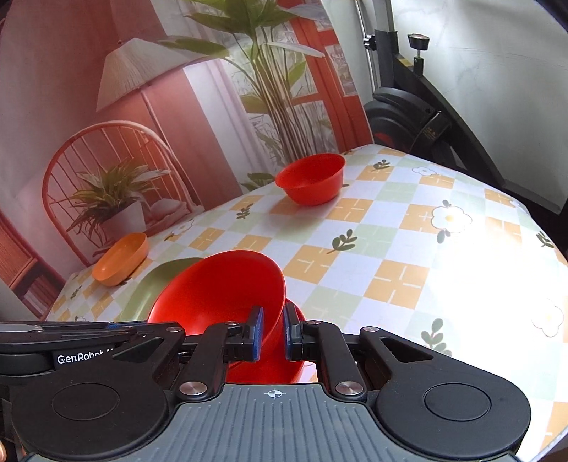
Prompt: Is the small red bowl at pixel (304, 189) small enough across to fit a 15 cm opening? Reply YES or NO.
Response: YES

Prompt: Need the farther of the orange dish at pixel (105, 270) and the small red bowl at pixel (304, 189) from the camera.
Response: the orange dish

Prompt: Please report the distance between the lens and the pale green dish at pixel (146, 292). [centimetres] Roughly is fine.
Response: approx. 38 cm

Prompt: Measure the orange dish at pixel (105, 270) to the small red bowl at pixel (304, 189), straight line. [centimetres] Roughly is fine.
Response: approx. 48 cm

